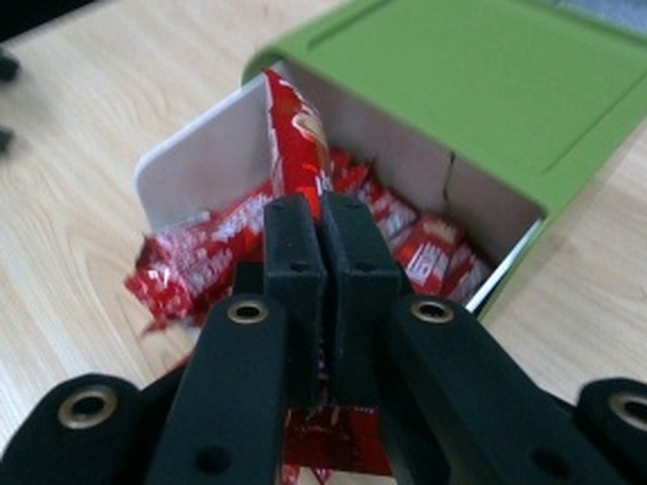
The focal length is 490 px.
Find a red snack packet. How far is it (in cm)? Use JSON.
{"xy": [433, 237], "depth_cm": 22.3}
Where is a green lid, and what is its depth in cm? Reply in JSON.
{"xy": [521, 80], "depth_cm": 20.4}
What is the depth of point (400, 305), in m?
0.075
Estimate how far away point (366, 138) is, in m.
0.276
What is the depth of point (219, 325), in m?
0.070
